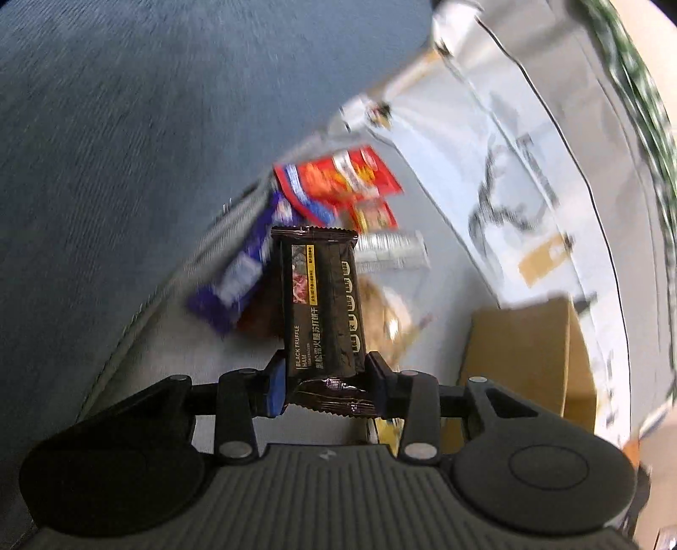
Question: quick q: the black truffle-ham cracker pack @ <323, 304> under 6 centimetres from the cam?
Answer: Nope

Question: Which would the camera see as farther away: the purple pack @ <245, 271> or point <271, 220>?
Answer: Point <271, 220>

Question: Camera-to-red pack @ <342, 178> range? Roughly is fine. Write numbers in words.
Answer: Twenty-eight centimetres

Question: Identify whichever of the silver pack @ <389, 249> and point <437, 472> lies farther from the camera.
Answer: The silver pack @ <389, 249>

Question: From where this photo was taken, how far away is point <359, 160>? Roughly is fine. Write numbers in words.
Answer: Thirty-one centimetres

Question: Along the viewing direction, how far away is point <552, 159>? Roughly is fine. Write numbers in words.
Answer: Thirty-nine centimetres

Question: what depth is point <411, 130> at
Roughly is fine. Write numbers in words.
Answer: Forty-one centimetres

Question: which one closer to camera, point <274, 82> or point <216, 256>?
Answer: Point <274, 82>

